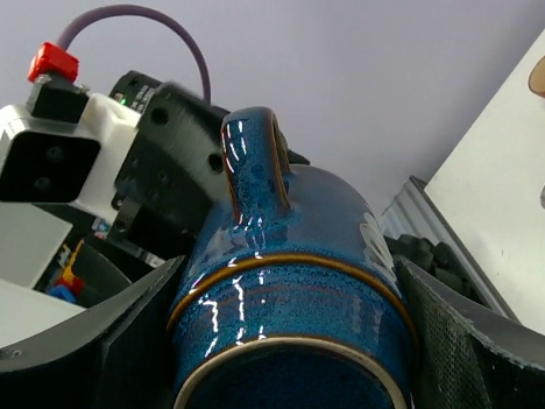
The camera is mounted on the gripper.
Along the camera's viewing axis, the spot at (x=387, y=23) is 71.1 centimetres out.
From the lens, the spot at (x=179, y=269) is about 12.8 centimetres away.
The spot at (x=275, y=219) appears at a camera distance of 11.7 centimetres.
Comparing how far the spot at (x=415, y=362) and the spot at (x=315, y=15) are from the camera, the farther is the spot at (x=315, y=15).
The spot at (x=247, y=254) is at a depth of 10.6 centimetres.
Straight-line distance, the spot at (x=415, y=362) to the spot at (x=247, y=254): 5.0 centimetres.
